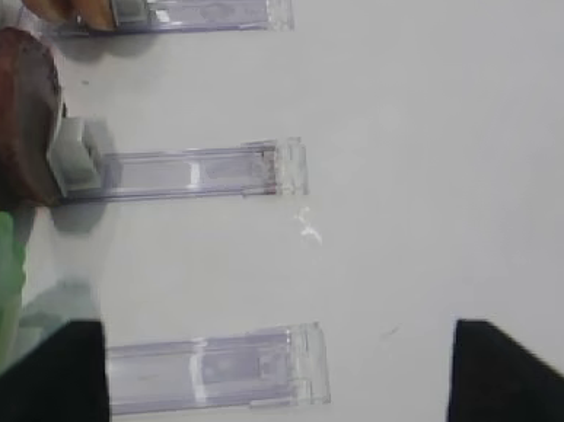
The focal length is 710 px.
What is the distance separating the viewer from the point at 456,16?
50.4 centimetres

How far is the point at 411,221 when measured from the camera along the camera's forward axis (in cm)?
39.7

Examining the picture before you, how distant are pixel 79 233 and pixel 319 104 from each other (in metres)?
0.17

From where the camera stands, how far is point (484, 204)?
40.4 cm

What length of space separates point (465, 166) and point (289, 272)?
0.417 ft

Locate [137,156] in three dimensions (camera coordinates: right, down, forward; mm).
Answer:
(-87, -33, 428)

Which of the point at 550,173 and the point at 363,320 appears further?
the point at 550,173

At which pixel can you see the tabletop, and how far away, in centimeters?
(494, 111), 44.7 centimeters

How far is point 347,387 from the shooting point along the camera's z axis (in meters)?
0.34

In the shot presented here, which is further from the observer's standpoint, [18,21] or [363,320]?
[18,21]

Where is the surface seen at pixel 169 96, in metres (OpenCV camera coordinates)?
(-0.072, -0.074, 0.459)

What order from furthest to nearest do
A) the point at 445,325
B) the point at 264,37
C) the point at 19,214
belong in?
1. the point at 264,37
2. the point at 19,214
3. the point at 445,325

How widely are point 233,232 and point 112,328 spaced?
8.3cm

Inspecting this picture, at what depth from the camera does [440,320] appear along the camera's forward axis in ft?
1.18

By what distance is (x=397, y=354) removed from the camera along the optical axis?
0.35 meters

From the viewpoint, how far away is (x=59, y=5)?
1.492 ft

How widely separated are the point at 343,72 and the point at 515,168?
128 millimetres

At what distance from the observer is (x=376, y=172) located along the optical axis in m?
0.42
